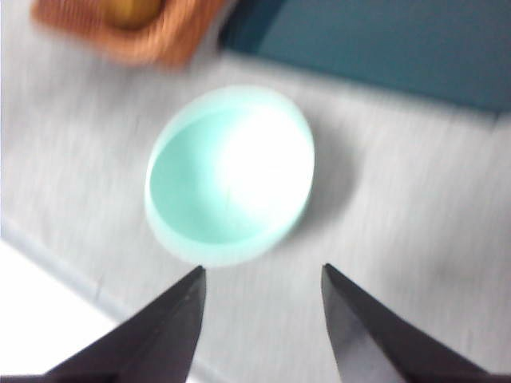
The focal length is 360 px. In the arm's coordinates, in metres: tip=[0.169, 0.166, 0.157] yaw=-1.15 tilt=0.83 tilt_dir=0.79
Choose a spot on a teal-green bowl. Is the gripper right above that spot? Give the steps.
Teal-green bowl: pixel (231, 167)
Where the gripper would land: (336, 308)
Gap right in the picture ≈ -0.078 m
Gap up in the picture ≈ 0.113 m
Picture right, in the arm's axes = (cos(yaw), sin(yaw)) = (cos(-1.15), sin(-1.15)) = (0.408, -0.913)
Picture up, in the arm's axes = (-sin(yaw), cos(yaw)) = (0.913, 0.408)
Move = gap right × picture right + gap up × picture up = -0.078 × (0.408, -0.913) + 0.113 × (0.913, 0.408) = (0.071, 0.117) m
Target = tip + move = (0.169, 0.166) + (0.071, 0.117) = (0.240, 0.283) m
Length of the move = √(0.071² + 0.117²) = 0.137 m
Lined up (within 0.02 m)? 0.137 ≥ 0.02, so no
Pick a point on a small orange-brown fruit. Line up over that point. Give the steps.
Small orange-brown fruit: pixel (121, 13)
Where the gripper would land: (336, 308)
Gap right in the picture ≈ -0.178 m
Gap up in the picture ≈ 0.271 m
Picture right, in the arm's axes = (cos(yaw), sin(yaw)) = (cos(-1.15), sin(-1.15)) = (0.408, -0.913)
Picture up, in the arm's axes = (-sin(yaw), cos(yaw)) = (0.913, 0.408)
Move = gap right × picture right + gap up × picture up = -0.178 × (0.408, -0.913) + 0.271 × (0.913, 0.408) = (0.175, 0.273) m
Target = tip + move = (0.169, 0.166) + (0.175, 0.273) = (0.344, 0.439) m
Length of the move = √(0.175² + 0.273²) = 0.324 m
Lined up before moving (within 0.02 m)? 0.324 ≥ 0.02, so no
